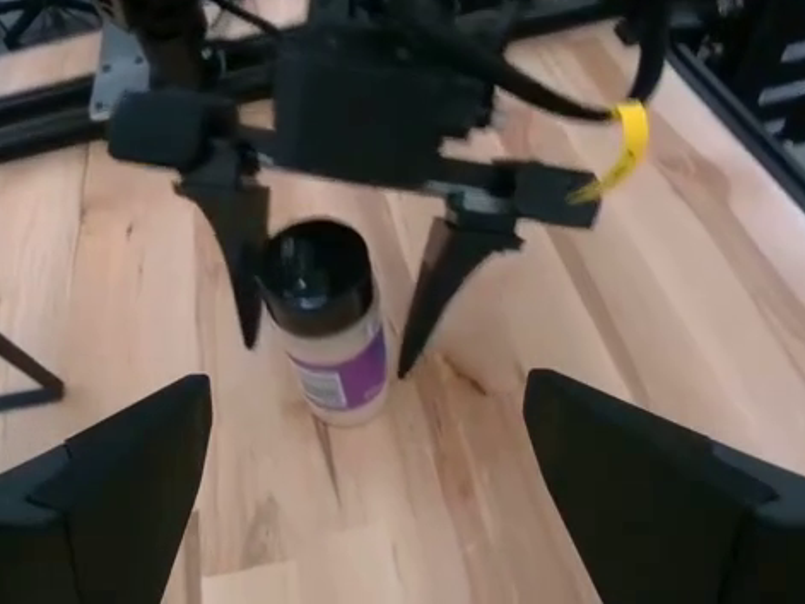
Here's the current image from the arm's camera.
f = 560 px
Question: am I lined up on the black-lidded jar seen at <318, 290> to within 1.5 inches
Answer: Yes.

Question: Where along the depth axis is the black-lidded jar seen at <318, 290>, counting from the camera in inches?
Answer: 8.0

